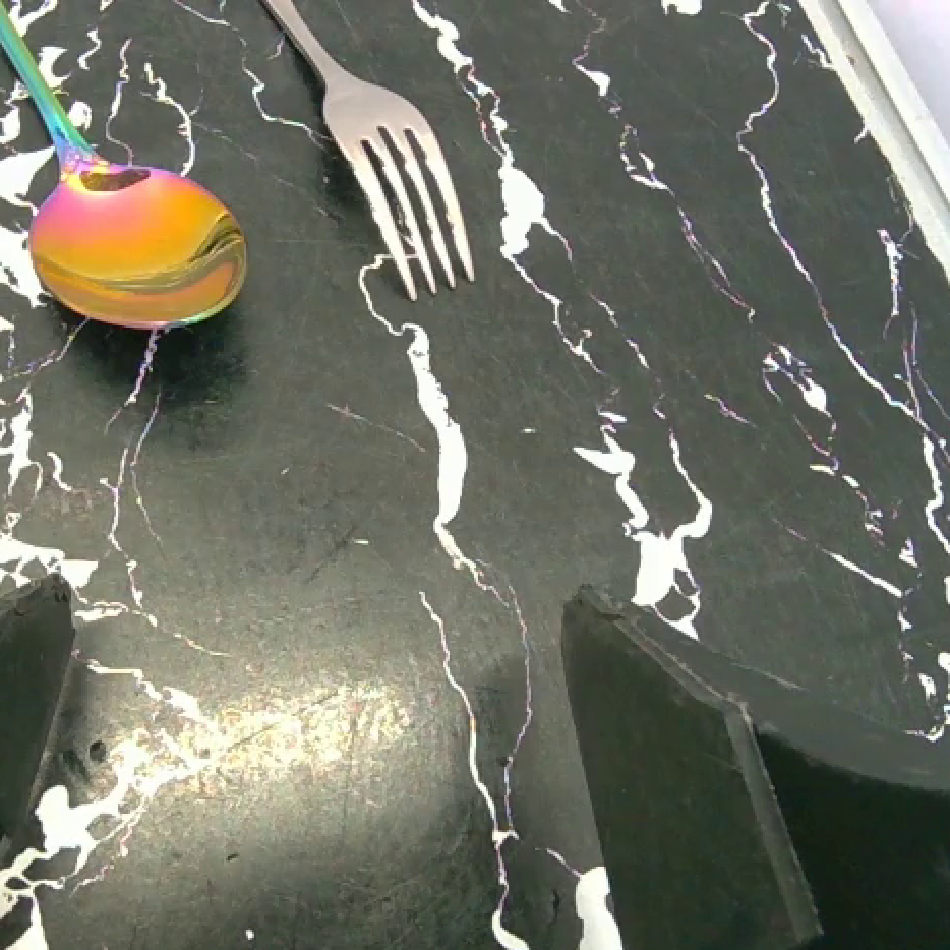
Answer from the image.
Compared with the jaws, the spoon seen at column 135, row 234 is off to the left.
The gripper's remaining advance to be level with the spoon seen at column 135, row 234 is 71 millimetres.
